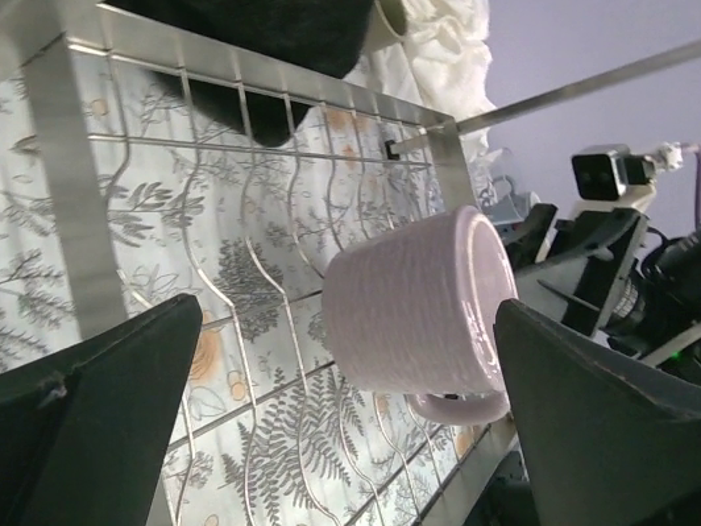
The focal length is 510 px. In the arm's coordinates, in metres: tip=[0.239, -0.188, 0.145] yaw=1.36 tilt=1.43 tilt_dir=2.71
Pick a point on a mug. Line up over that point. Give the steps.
Mug: at (413, 295)
Going straight down, the gripper lands at: (79, 363)
Offset right in the picture ~ 0.108 m
Offset up in the picture ~ 0.041 m
Picture right, in the arm's axes = (cos(yaw), sin(yaw)) = (cos(1.36), sin(1.36)) = (0.209, 0.978)
Picture up, in the arm's axes = (-sin(yaw), cos(yaw)) = (-0.978, 0.209)
Move = offset right * picture right + offset up * picture up = 0.108 * (0.209, 0.978) + 0.041 * (-0.978, 0.209) = (-0.018, 0.114) m
Target = tip + move = (0.239, -0.188) + (-0.018, 0.114) = (0.221, -0.074) m
Distance to move = sqrt((-0.018)**2 + 0.114**2) = 0.115 m
Lined up before the move (within 0.02 m)? 0.115 >= 0.02, so no
